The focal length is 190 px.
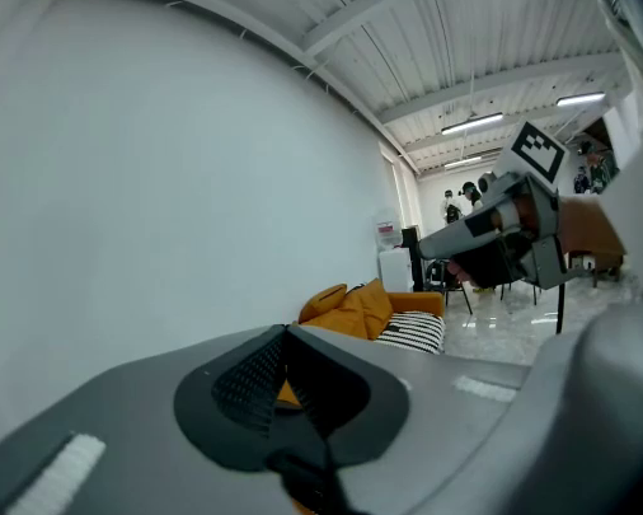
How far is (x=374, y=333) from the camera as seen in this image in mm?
1340

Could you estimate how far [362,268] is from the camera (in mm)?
1898

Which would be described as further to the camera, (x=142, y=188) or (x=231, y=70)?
(x=231, y=70)

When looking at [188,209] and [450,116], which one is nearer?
[188,209]

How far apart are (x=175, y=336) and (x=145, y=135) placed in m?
0.826

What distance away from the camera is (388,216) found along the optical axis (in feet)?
7.001

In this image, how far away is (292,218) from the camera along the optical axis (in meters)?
1.159

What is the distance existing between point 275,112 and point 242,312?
131.6 centimetres

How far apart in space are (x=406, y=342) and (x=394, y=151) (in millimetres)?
4657

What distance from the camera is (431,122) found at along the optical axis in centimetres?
319.3

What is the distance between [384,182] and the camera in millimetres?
2987

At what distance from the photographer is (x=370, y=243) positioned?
213.4cm

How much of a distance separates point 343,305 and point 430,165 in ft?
21.768

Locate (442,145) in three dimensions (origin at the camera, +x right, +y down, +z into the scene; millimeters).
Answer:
(3538, -3016, 4538)

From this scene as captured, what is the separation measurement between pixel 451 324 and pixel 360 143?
8.251ft

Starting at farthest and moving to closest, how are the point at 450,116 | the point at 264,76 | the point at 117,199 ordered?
the point at 450,116, the point at 264,76, the point at 117,199

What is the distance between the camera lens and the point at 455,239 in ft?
0.566

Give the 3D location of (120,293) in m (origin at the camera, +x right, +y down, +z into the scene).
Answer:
(-0.662, 0.144, 0.435)

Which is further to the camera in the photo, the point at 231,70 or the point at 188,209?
the point at 231,70

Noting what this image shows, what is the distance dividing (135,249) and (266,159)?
84.4cm

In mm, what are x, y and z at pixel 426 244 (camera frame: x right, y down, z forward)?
(112, -12, 196)

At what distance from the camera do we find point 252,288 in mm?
888

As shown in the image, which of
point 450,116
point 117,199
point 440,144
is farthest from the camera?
point 440,144
